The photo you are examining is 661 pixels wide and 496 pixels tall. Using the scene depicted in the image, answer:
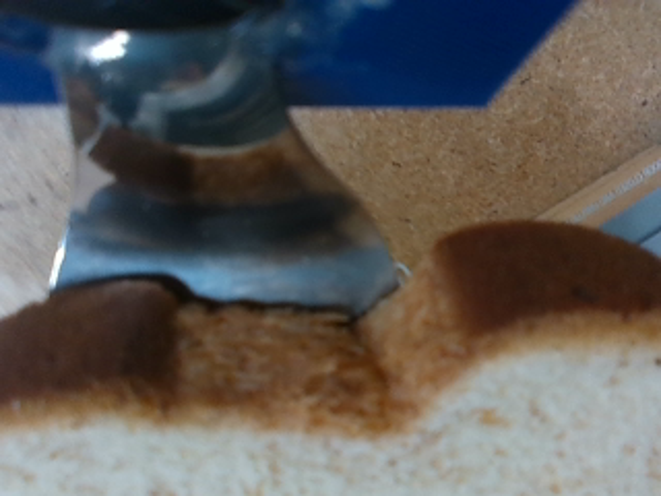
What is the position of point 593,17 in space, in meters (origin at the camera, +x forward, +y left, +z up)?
(0.212, -0.084, 0.076)

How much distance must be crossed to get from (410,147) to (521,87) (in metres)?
0.043

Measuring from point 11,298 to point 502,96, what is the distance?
0.192 m

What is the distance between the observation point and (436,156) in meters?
0.224

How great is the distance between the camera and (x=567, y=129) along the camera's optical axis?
22.3 centimetres

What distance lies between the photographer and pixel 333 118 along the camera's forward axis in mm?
219

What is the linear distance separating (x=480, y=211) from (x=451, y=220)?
11mm

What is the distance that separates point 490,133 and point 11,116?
0.163m

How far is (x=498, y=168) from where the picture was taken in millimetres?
227

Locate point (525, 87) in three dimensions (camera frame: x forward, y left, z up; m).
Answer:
(0.218, -0.064, 0.054)

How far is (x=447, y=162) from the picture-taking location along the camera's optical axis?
0.739 feet

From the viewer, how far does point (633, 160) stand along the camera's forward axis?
225 millimetres

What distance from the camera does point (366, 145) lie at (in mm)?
223

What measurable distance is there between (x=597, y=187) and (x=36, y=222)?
0.200 m

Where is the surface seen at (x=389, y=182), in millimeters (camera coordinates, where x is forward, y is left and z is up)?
(227, -18, 22)

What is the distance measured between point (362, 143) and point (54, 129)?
105 mm

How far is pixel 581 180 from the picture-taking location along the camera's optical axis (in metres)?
0.228

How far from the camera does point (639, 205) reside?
0.545 ft
